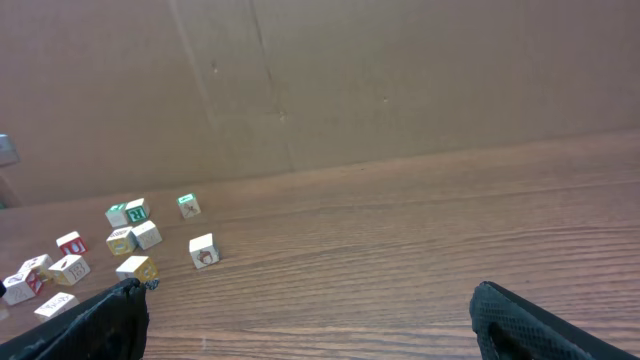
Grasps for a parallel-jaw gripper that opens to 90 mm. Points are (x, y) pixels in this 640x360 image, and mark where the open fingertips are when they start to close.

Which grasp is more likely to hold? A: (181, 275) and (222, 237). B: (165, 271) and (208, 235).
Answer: A

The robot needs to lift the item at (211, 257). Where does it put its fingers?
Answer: [[188, 271], [223, 241]]

